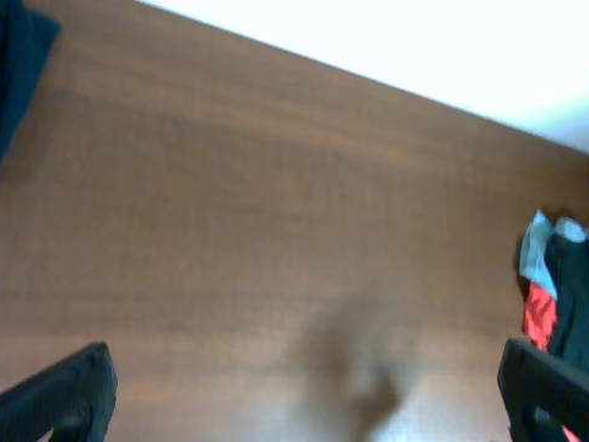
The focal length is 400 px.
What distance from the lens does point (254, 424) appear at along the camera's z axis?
1.621 feet

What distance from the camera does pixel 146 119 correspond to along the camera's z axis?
0.509 m

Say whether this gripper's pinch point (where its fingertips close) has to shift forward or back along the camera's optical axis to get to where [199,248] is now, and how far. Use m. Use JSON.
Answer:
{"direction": "forward", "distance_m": 0.411}

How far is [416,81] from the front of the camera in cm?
67.7

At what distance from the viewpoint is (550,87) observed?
671mm

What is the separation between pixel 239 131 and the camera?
55.8 centimetres

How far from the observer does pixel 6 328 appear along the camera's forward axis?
0.413 m

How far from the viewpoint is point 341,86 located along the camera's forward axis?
2.118 feet

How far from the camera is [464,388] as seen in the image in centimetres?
63.8

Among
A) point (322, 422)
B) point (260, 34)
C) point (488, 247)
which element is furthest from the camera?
point (488, 247)

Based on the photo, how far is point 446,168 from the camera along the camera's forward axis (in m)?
0.711

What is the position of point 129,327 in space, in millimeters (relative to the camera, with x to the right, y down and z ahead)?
(-187, 121, 458)

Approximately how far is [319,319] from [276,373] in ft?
0.303

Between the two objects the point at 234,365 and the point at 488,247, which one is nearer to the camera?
the point at 234,365

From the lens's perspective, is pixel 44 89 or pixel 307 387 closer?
pixel 44 89

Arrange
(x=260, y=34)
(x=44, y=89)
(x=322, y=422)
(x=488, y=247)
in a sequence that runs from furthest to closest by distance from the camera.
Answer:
(x=488, y=247), (x=260, y=34), (x=322, y=422), (x=44, y=89)

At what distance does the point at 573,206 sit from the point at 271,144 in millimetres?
717

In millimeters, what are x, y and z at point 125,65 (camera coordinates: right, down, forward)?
(-213, -196, 510)

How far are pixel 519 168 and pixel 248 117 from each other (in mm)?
579

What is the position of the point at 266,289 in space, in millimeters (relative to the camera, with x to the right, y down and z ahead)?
(-36, 91, 533)

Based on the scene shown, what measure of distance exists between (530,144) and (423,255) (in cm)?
40.8

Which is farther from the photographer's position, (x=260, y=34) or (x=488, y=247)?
(x=488, y=247)

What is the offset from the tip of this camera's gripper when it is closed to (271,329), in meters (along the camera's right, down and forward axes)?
(-0.032, 0.109, 0.430)

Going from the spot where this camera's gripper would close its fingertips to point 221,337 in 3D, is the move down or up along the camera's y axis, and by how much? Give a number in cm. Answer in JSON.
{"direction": "down", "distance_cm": 11.0}

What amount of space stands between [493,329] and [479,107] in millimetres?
414

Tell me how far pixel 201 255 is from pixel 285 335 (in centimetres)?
15.3

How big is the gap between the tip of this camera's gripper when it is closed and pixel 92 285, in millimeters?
424
